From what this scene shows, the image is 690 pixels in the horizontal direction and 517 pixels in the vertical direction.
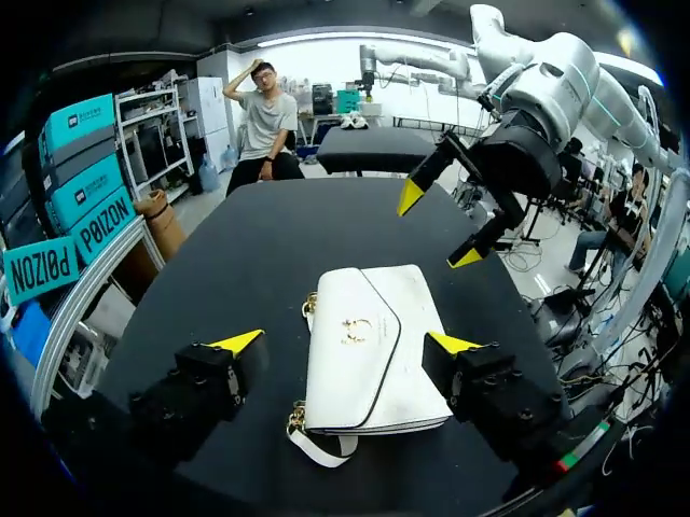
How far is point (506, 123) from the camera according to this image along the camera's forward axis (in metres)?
0.157

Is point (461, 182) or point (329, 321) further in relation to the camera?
point (461, 182)

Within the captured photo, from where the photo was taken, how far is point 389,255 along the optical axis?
39.3 centimetres

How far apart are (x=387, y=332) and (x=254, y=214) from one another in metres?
0.453

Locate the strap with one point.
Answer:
(328, 458)

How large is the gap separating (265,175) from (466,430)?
1.595 metres

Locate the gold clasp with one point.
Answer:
[355,331]

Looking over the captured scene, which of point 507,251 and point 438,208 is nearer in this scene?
point 438,208

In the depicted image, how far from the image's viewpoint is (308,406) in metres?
0.158

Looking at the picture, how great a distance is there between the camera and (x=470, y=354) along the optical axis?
69mm

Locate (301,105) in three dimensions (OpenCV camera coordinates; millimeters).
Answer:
(-890, -3124, 3903)

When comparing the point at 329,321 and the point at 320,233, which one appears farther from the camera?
the point at 320,233

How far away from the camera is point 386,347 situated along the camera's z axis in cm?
19.2

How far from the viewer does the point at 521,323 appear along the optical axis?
0.855 feet

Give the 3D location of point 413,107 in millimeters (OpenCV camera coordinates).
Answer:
(1384, -2999, 3726)

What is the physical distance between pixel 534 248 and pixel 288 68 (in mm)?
5130

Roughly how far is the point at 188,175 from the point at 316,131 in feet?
8.335

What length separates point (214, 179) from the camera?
9.526 ft

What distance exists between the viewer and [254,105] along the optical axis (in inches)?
50.24
